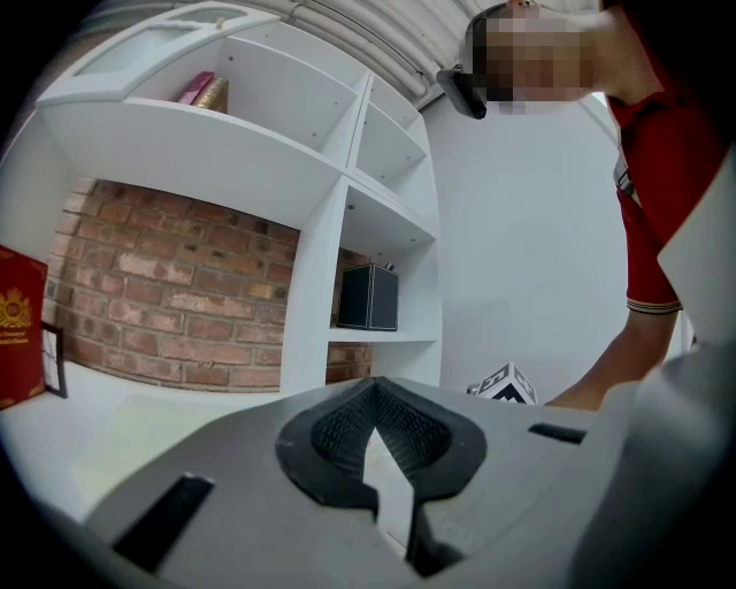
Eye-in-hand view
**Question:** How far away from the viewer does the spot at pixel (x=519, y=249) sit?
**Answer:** Close to 54.5 centimetres.

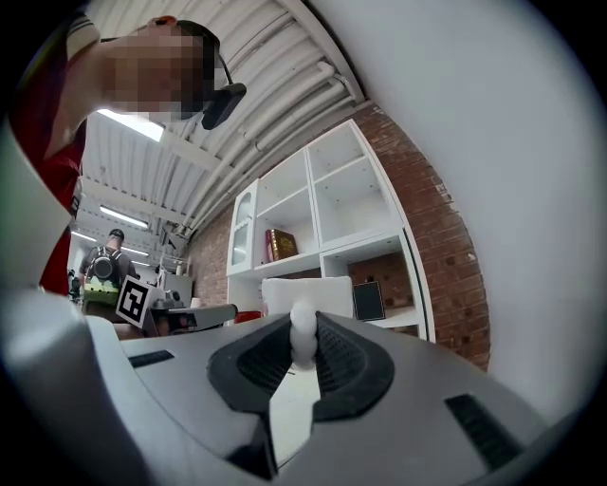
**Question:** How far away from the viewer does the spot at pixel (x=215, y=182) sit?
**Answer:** Close to 185.8 centimetres.

